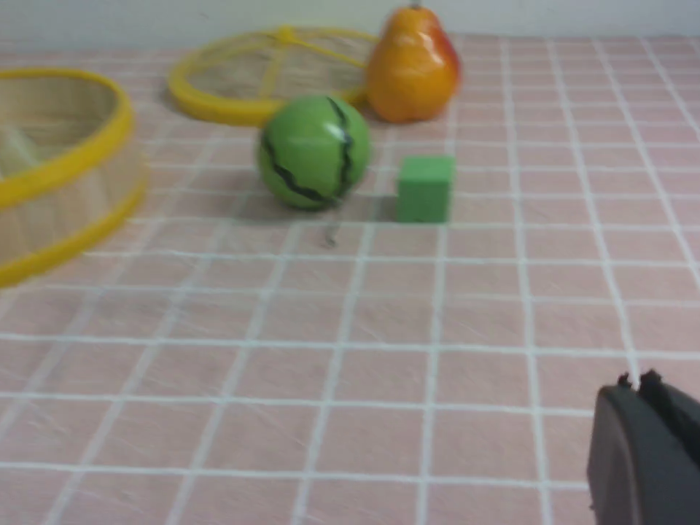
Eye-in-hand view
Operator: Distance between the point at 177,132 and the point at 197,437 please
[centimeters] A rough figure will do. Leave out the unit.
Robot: 35
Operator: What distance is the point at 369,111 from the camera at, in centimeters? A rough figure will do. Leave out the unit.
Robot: 59
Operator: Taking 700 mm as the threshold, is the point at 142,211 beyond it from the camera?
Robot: No
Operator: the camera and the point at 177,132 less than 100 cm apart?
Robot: Yes
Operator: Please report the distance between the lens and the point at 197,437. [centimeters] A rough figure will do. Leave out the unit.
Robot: 30
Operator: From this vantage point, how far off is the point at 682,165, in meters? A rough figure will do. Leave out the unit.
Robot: 0.49
